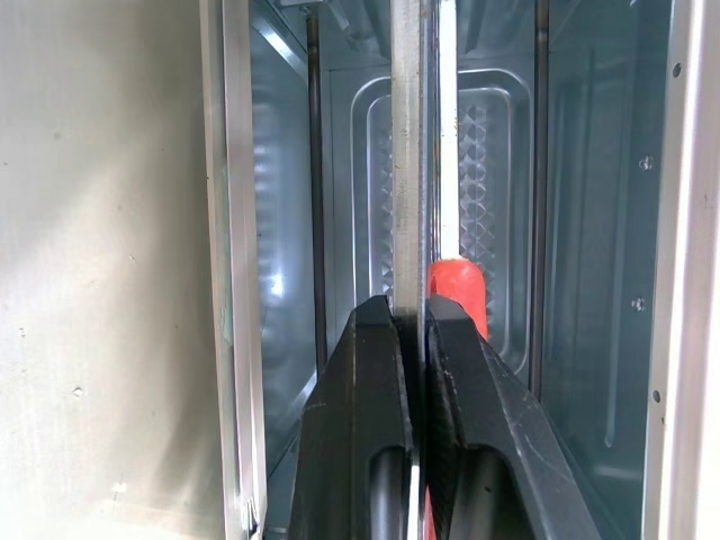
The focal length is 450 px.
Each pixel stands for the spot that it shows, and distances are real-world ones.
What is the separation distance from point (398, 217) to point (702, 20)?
0.127 meters

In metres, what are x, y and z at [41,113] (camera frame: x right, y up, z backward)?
(-0.121, 0.060, -0.169)

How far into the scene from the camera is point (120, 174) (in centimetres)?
20.1

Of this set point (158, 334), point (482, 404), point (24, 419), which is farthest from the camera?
point (158, 334)

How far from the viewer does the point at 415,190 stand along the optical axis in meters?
0.073

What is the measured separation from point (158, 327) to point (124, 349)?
20 mm

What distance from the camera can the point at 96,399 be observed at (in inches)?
7.33

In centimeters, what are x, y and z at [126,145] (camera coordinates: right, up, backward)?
(-10.5, 5.7, -20.3)

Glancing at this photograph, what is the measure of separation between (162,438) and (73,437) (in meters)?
0.049

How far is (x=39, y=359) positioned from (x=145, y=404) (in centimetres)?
5.8

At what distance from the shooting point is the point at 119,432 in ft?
0.649

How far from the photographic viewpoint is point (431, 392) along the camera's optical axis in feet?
0.225

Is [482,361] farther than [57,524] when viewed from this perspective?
No

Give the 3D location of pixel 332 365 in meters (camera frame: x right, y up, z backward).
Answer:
(-0.003, -0.015, -0.069)

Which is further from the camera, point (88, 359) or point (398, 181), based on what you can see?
point (88, 359)

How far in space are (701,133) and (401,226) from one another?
0.117 m

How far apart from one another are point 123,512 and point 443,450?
0.196 metres

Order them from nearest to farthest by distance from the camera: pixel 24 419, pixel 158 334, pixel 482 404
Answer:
pixel 482 404
pixel 24 419
pixel 158 334

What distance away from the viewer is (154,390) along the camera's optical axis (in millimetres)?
214

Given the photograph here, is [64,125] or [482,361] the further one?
[64,125]

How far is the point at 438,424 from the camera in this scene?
0.211ft

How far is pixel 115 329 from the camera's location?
0.196m

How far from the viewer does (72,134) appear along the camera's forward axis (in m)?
0.181
